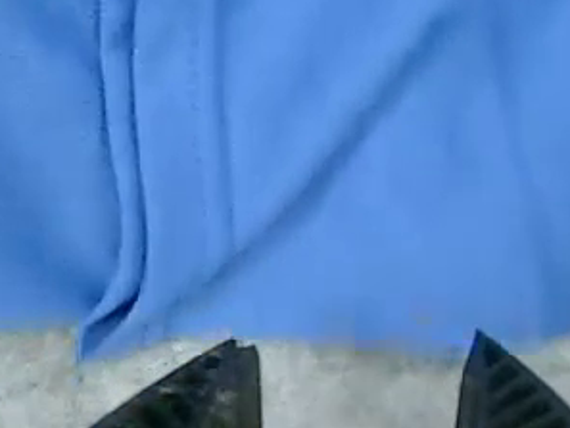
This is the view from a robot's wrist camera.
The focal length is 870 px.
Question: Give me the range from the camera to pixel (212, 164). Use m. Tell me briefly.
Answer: In this image, the depth of pixel (212, 164) is roughly 0.181 metres.

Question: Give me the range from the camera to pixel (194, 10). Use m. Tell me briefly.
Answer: In this image, the depth of pixel (194, 10) is roughly 0.170 metres.

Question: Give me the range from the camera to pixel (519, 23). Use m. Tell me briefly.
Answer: In this image, the depth of pixel (519, 23) is roughly 0.186 metres.

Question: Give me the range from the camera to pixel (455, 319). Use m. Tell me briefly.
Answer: In this image, the depth of pixel (455, 319) is roughly 0.205 metres.

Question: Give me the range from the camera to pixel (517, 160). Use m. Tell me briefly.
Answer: In this image, the depth of pixel (517, 160) is roughly 0.196 metres.

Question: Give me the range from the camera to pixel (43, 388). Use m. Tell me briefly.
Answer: In this image, the depth of pixel (43, 388) is roughly 0.188 metres.

